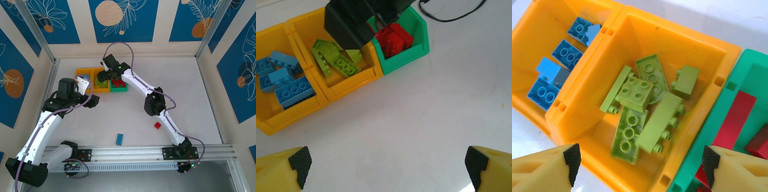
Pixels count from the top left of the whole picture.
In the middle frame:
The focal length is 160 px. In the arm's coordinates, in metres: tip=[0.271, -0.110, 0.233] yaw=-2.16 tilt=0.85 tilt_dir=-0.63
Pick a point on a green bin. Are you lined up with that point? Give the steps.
Green bin: at (407, 57)
Where the gripper would land, going straight down: (381, 159)
Gap right in the picture ≈ 0.056 m
Gap up in the picture ≈ 0.201 m
Picture right, in the arm's axes = (cos(yaw), sin(yaw)) = (cos(-2.16), sin(-2.16)) = (-0.556, -0.831)
Picture up, in the arm's axes = (-sin(yaw), cos(yaw)) = (0.831, -0.556)
Move = gap right × picture right + gap up × picture up = 0.056 × (-0.556, -0.831) + 0.201 × (0.831, -0.556) = (0.136, -0.158) m
Target = tip + move = (0.271, -0.110) + (0.136, -0.158) = (0.407, -0.268) m
Length of the move = √(0.136² + (-0.158)²) = 0.208 m
Lined up (within 0.02 m)? 0.208 ≥ 0.02, so no
